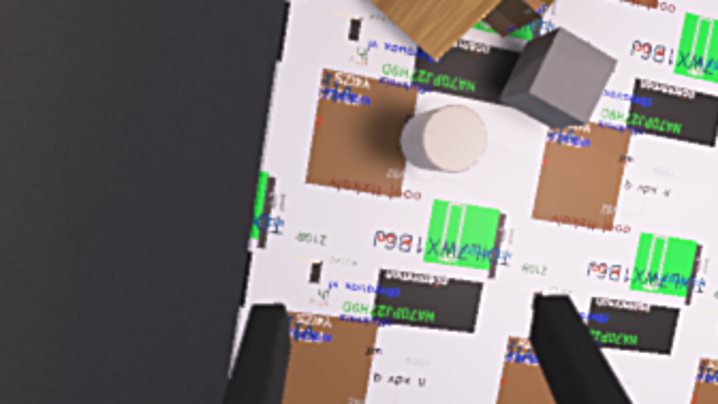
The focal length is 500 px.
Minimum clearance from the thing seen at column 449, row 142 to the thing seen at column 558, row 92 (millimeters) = 36
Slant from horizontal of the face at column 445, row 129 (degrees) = 0
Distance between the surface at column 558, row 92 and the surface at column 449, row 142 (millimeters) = 75
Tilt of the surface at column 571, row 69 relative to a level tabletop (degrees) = 0
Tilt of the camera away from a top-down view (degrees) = 10
